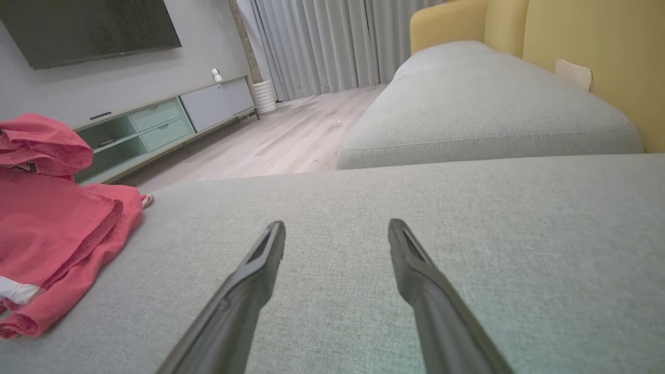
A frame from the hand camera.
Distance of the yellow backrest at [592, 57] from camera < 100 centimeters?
Yes.

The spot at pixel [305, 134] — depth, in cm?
201.2 centimeters.

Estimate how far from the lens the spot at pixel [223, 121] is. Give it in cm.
252.4 centimeters.

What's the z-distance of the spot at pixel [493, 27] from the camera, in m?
1.671 meters.

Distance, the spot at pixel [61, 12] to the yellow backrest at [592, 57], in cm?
274.3 centimeters.

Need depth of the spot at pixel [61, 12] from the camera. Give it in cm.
153.1 centimeters.

